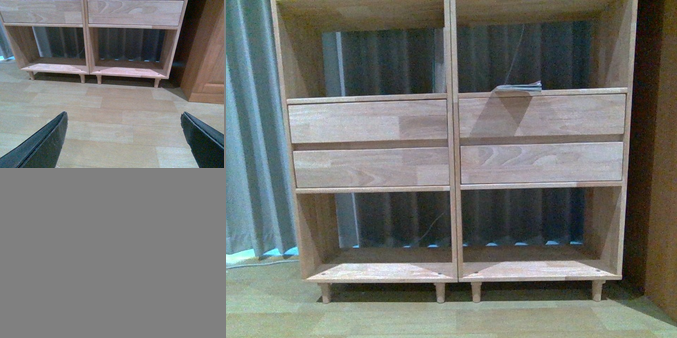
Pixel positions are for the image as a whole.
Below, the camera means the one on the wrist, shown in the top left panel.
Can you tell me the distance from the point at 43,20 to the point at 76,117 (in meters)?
0.664

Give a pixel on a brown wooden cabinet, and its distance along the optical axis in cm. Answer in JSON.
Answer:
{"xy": [206, 52], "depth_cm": 80.0}

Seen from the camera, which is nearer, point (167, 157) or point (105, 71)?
point (167, 157)

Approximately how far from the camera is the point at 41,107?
3.082 ft

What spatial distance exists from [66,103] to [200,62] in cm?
91.2

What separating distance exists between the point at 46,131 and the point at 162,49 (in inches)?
48.27

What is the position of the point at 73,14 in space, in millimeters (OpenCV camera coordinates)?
(-241, -450, 870)

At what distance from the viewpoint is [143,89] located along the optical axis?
112.2 cm

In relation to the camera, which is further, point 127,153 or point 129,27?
point 129,27

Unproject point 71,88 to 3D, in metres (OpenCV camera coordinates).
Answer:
(-0.330, 0.025, 1.128)

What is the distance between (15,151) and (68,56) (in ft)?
4.704

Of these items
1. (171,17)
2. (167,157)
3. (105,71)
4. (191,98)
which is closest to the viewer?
(167,157)

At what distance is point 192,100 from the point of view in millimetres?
974

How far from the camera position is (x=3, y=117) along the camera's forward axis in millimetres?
852

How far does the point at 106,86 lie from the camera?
1.155 meters

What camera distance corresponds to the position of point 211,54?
80.3 cm

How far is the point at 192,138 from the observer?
0.088 metres

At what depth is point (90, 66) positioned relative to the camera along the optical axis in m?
1.091
